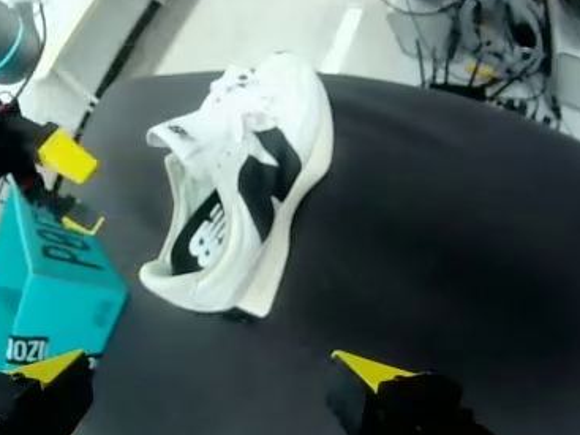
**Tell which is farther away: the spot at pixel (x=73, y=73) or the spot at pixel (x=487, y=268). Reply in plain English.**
Checking the spot at pixel (x=73, y=73) against the spot at pixel (x=487, y=268), the farther from the camera turns out to be the spot at pixel (x=73, y=73).

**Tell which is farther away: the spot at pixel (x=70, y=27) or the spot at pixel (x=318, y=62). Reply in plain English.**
Checking the spot at pixel (x=70, y=27) against the spot at pixel (x=318, y=62), the farther from the camera turns out to be the spot at pixel (x=70, y=27).

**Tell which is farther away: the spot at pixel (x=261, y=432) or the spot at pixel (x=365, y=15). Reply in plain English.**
Checking the spot at pixel (x=261, y=432) against the spot at pixel (x=365, y=15), the farther from the camera turns out to be the spot at pixel (x=365, y=15).

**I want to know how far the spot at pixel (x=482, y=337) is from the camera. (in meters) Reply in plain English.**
In camera coordinates, the spot at pixel (x=482, y=337) has a depth of 0.22 m.

